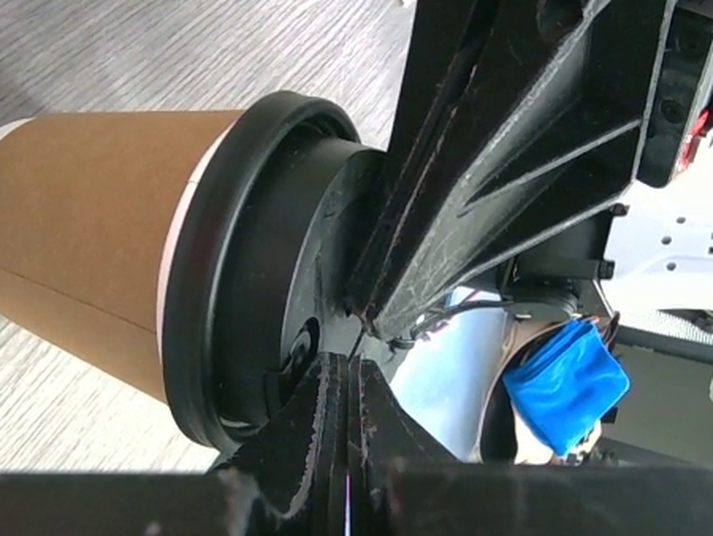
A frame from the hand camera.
farthest of the point at (585, 271) and the brown paper cup near (86, 256) = The point at (585, 271)
farthest of the point at (453, 425) and the point at (472, 111) = The point at (453, 425)
farthest of the point at (675, 68) and the point at (406, 378) = The point at (406, 378)
the black lid near (251, 286) distance from lens = 4.6in
